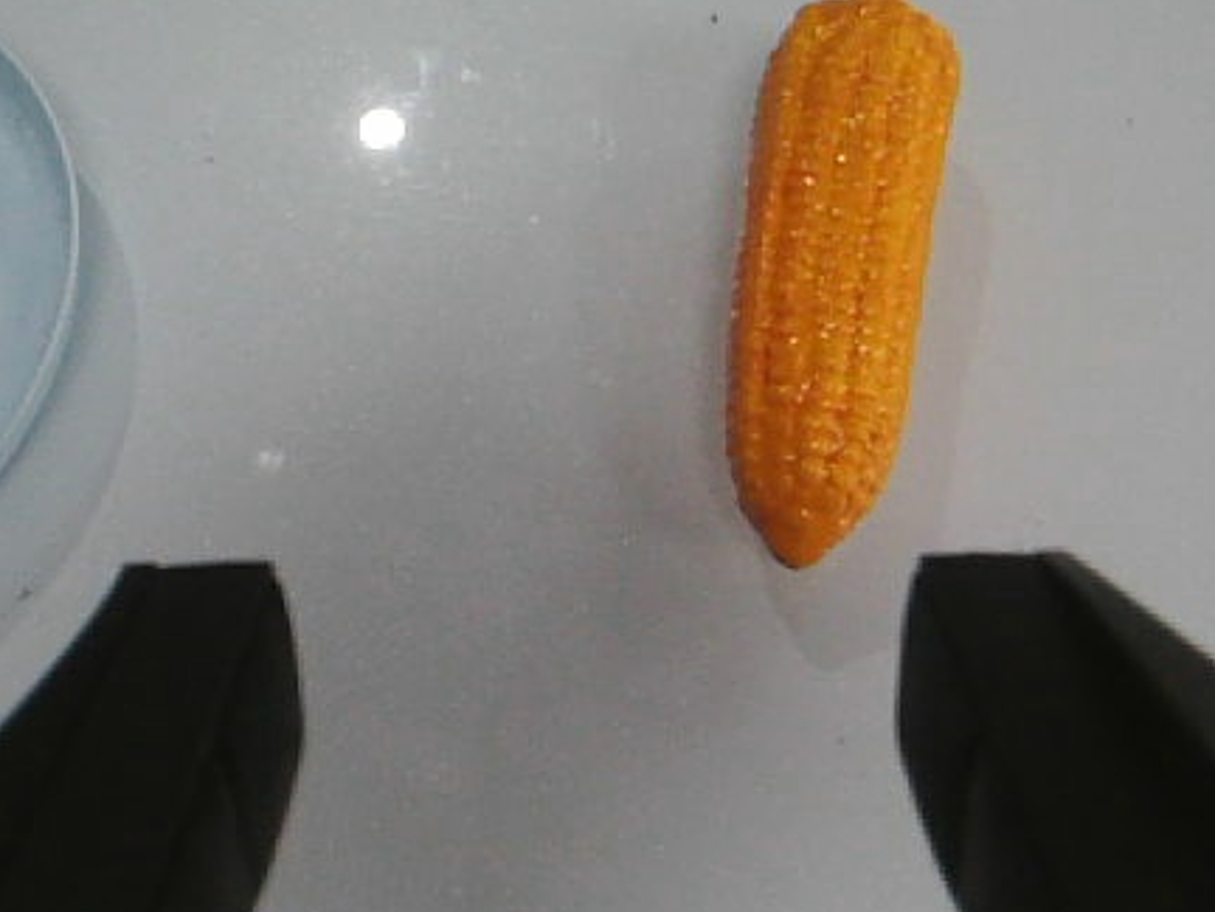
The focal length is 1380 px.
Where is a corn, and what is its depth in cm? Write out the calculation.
Location: (864, 74)
Edge pixels: (739, 263), (919, 292)
Apparent size = sqrt((919 - 739)^2 + (292 - 263)^2) = 182 px
Real size: about 4.0 cm
Distance = focal length * real size / apparent size = 1380 * 4.0 / 182 = 30.3 cm
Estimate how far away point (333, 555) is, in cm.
32.2
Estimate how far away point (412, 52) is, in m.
0.378
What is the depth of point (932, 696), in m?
0.105
